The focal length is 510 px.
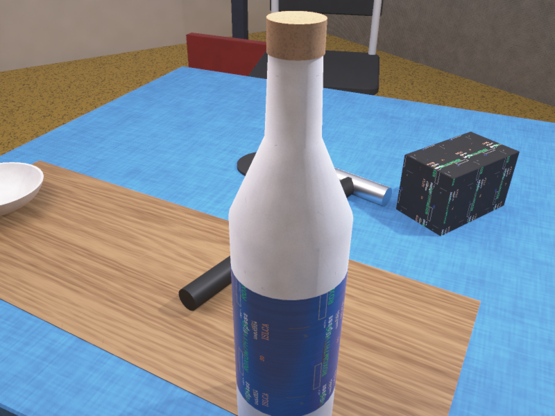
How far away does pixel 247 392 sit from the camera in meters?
0.36

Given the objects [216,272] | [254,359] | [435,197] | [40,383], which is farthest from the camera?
[435,197]

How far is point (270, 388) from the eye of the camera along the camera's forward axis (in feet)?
1.13

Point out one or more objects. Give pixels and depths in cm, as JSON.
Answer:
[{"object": "box", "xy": [455, 182], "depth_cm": 58.1}, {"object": "bottle", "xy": [290, 238], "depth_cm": 28.0}]

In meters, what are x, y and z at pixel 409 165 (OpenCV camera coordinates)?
(0.162, -0.052, 0.625)

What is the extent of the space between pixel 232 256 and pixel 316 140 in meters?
0.09

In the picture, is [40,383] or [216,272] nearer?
[40,383]

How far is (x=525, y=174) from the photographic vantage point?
29.79 inches

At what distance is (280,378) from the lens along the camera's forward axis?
0.34 meters

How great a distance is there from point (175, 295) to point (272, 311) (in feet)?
0.79

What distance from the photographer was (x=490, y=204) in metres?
0.66

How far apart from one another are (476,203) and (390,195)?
0.11m

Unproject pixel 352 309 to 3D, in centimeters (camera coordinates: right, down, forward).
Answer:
(7.4, 10.1, 50.8)

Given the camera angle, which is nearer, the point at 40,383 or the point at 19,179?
the point at 40,383

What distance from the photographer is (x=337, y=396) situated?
0.42 meters

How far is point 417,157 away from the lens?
2.035 feet

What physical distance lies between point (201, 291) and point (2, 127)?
238.5cm

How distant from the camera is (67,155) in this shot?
791mm
